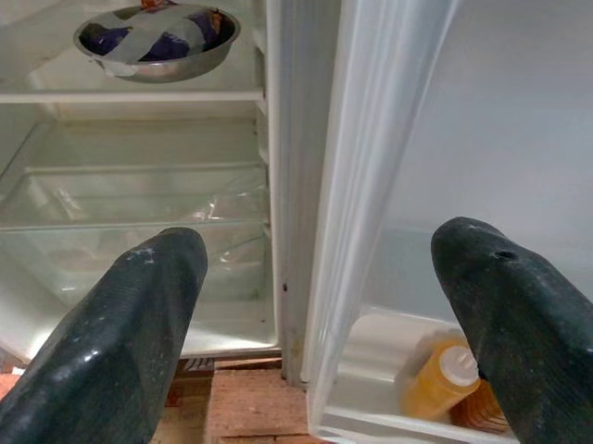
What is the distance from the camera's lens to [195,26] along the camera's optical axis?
392 mm

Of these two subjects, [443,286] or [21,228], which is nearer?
[443,286]

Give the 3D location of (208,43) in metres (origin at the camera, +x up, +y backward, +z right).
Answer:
(0.186, -0.396, -0.095)

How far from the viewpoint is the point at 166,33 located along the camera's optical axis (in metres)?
0.376

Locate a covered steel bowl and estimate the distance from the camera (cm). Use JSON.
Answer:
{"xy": [157, 39], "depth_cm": 37.1}

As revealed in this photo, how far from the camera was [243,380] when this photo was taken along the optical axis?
2.065ft

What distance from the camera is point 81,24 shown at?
408 millimetres

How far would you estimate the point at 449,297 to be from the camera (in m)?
0.096

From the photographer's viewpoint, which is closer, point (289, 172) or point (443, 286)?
point (443, 286)

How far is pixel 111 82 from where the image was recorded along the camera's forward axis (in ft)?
1.242

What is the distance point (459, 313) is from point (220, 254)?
492 millimetres

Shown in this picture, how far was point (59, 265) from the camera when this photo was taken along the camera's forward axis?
55.9 cm

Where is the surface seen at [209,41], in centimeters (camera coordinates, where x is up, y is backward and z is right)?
(18.9, -39.7, -9.4)

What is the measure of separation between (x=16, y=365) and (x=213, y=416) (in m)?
0.324

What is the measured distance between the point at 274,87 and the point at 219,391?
544 millimetres

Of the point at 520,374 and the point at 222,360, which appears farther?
the point at 222,360

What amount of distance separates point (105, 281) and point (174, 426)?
805mm

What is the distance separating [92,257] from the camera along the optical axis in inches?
21.60
